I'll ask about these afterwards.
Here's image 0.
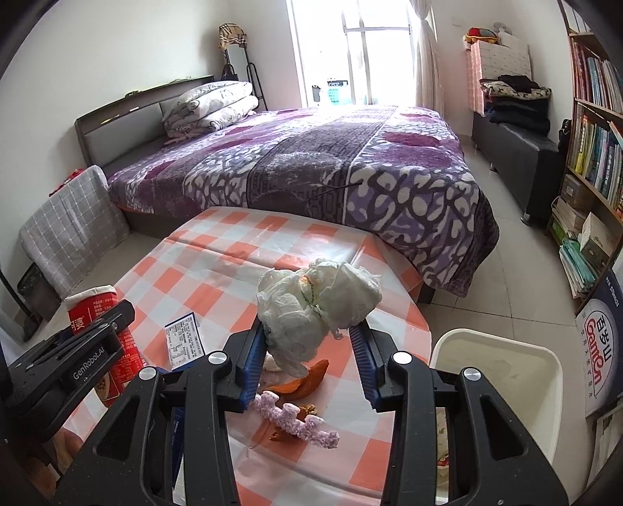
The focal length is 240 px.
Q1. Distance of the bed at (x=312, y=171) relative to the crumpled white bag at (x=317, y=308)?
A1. Around 462 mm.

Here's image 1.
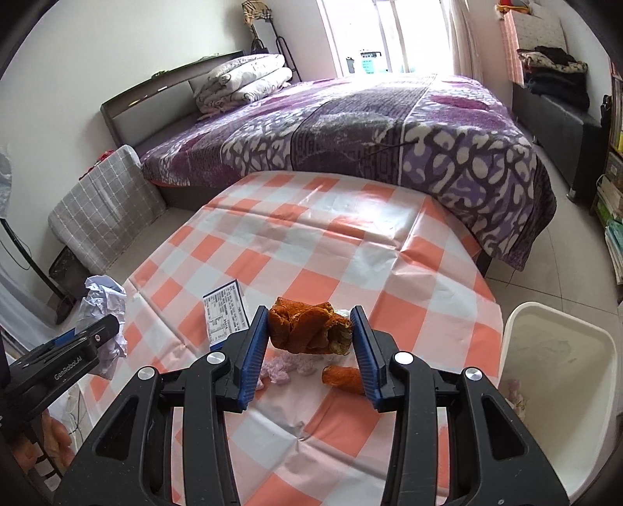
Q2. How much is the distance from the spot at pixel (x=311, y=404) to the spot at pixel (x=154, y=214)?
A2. ~1466 mm

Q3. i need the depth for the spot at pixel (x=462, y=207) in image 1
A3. 373 mm.

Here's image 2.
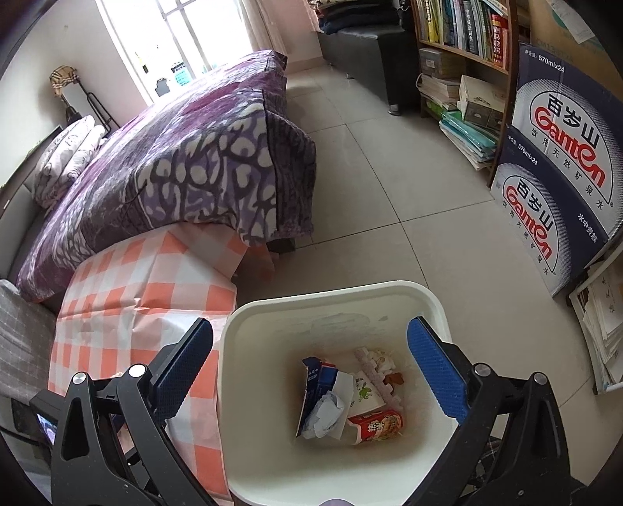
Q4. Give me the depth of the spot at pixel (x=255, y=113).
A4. The camera is 359 mm from the spot at pixel (x=255, y=113).

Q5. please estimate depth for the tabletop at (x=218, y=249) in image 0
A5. Somewhere near 446 mm.

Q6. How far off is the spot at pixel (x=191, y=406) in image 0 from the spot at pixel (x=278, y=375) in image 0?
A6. About 223 mm, straight-line.

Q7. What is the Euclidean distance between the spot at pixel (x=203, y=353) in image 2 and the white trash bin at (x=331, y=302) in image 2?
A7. Somewhere around 160 mm.

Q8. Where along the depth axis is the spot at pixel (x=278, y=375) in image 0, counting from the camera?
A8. Depth: 251 mm.

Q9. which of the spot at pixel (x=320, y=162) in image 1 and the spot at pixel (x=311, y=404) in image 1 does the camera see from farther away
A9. The spot at pixel (x=320, y=162) in image 1 is more distant.

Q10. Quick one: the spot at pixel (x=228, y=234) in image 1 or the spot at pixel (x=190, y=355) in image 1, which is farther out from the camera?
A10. The spot at pixel (x=228, y=234) in image 1 is further away.

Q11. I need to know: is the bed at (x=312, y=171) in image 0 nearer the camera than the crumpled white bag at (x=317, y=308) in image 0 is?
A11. No

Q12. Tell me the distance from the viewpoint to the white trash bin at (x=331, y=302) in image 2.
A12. Approximately 238 mm.

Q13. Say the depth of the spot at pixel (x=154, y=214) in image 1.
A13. Its depth is about 1232 mm.

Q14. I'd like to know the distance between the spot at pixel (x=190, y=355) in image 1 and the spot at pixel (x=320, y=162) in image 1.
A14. It comes to 449 mm.

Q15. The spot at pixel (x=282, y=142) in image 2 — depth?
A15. 383 mm or so.

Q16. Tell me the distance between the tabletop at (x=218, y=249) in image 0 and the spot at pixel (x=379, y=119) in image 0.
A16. My estimate is 924 mm.

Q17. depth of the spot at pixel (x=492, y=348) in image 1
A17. It's roughly 177 mm from the lens.

